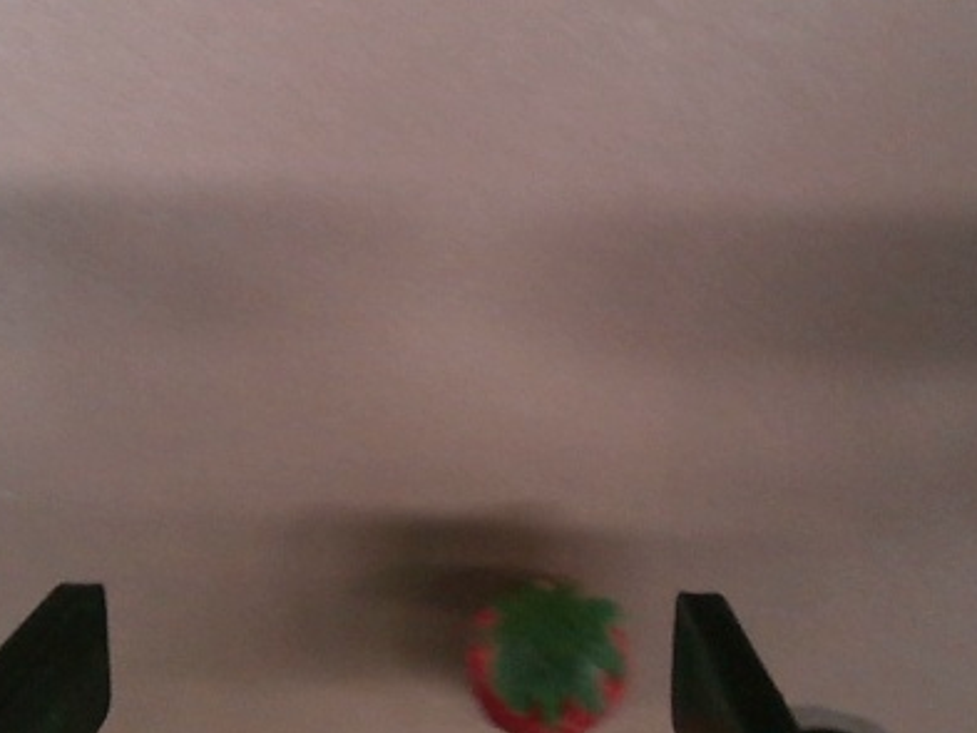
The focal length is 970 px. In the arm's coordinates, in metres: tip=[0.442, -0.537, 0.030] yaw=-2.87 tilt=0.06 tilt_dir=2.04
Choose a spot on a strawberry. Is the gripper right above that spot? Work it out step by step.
Strawberry: at (548, 659)
Where the gripper would land: (401, 556)
Offset right in the image ≈ 0.027 m
Offset up in the image ≈ -0.010 m
Image right, in the arm's axes = (cos(yaw), sin(yaw)) = (cos(-2.87), sin(-2.87)) = (-0.963, -0.268)
Image up, in the arm's axes = (-sin(yaw), cos(yaw)) = (0.268, -0.963)
Move = offset right × image right + offset up × image up = 0.027 × (-0.963, -0.268) + (-0.010) × (0.268, -0.963) = (-0.029, 0.002) m
Goal = tip + move = (0.442, -0.537) + (-0.029, 0.002) = (0.413, -0.535) m
Length of the move = √((-0.029)² + 0.002²) = 0.029 m
Lined up (within 0.02 m)? 0.029 ≥ 0.02, so no
